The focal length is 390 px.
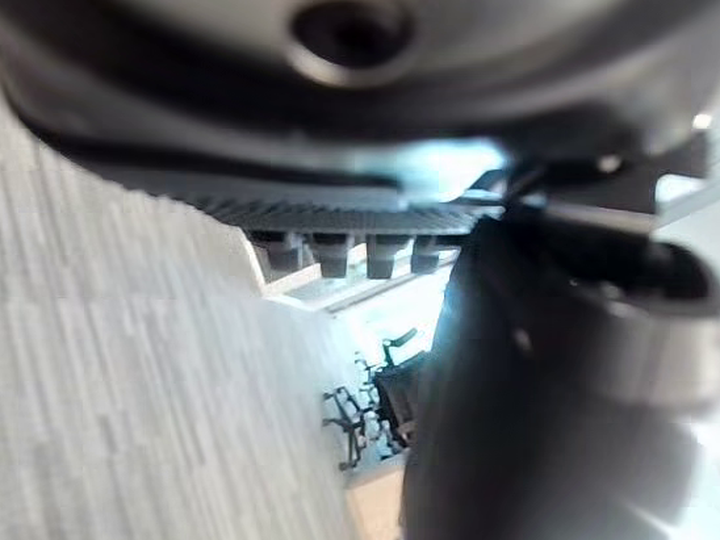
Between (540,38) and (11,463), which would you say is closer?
(540,38)

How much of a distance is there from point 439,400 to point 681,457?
35 millimetres

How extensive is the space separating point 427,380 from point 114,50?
6.8 cm

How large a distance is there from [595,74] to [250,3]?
0.04m

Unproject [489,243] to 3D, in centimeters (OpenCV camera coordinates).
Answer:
(2.2, -0.4, 6.6)

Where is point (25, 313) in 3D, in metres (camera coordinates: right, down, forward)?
(-0.823, 0.109, 0.976)

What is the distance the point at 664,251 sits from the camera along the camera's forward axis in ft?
0.20

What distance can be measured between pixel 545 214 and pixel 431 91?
0.03m

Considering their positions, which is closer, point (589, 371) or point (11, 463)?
point (589, 371)

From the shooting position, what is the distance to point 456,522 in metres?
0.06

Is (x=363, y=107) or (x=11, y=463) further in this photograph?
(x=11, y=463)

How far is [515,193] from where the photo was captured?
6.2 cm

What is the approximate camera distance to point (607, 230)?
60 mm

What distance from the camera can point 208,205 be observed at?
69 mm

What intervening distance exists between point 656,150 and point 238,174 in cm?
6.0

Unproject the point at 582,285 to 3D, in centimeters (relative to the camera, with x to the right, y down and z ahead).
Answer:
(3.3, 0.2, 5.6)

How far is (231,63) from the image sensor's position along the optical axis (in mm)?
48

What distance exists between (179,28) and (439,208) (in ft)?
0.15

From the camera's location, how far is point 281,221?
0.258 ft

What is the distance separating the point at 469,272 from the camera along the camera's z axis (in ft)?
0.23

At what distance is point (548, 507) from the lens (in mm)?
49
